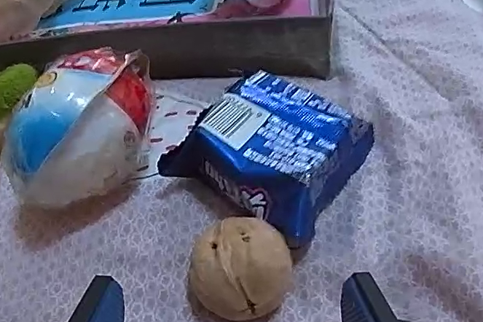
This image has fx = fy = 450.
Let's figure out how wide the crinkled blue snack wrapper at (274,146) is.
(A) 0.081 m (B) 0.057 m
B

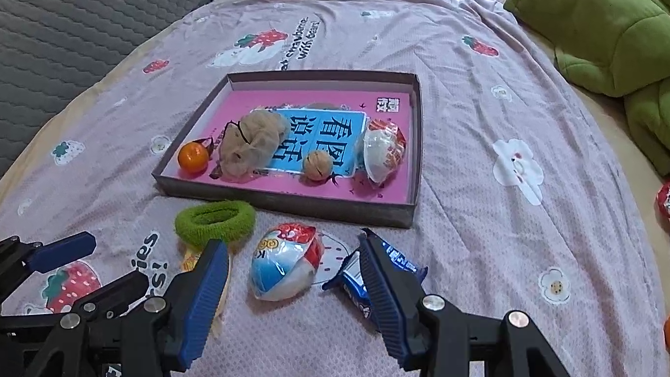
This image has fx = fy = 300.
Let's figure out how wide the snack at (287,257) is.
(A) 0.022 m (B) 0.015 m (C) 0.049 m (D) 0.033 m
C

